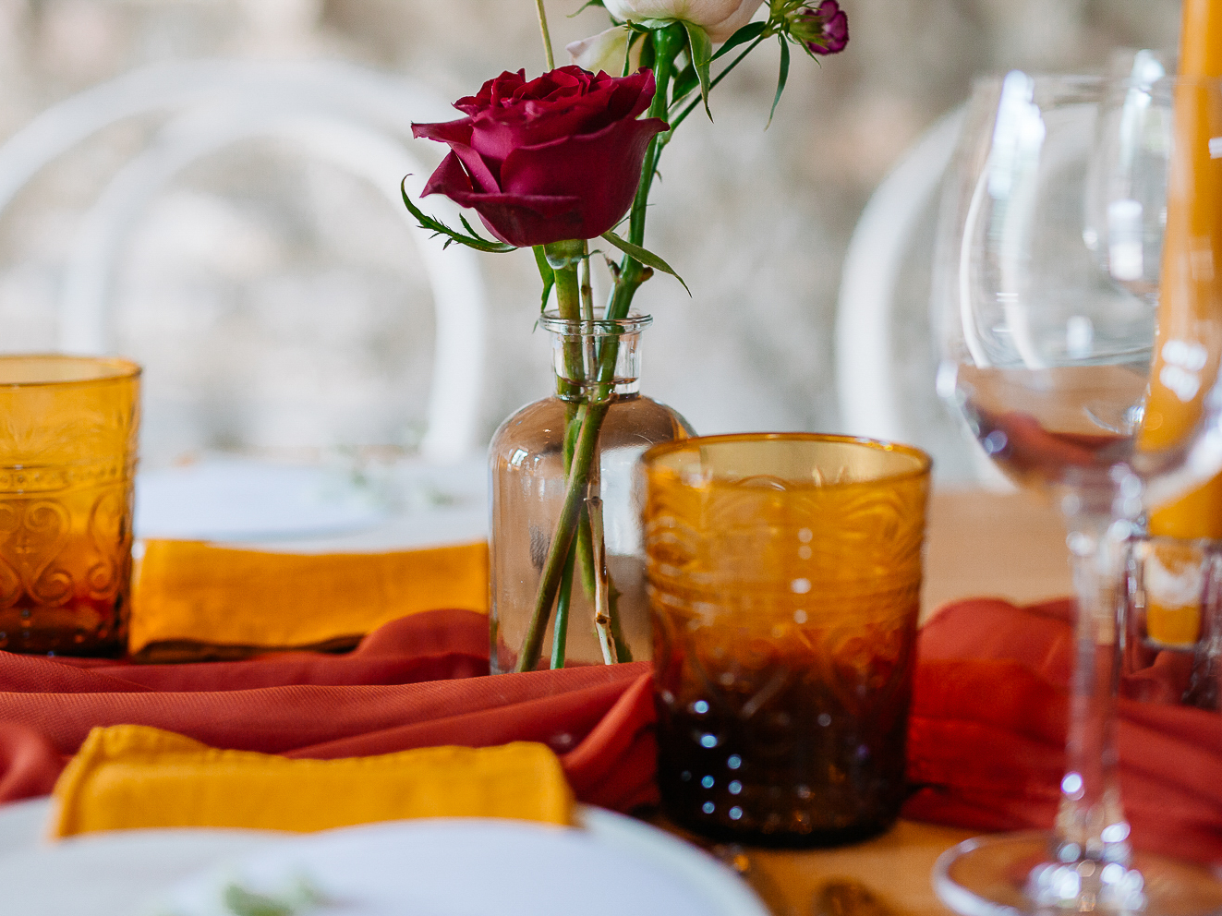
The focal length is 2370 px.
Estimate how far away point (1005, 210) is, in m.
0.581
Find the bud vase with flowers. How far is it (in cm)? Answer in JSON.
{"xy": [597, 213], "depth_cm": 64.6}
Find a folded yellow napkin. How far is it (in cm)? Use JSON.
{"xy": [295, 787], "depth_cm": 59.5}
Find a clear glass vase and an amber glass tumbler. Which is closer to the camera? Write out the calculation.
Clear glass vase: pixel (595, 512), depth ≈ 69.2 cm
Amber glass tumbler: pixel (784, 632), depth ≈ 61.1 cm
Comparison: 61.1 < 69.2
Answer: amber glass tumbler
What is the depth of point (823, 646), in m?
0.611
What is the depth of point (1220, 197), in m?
0.559
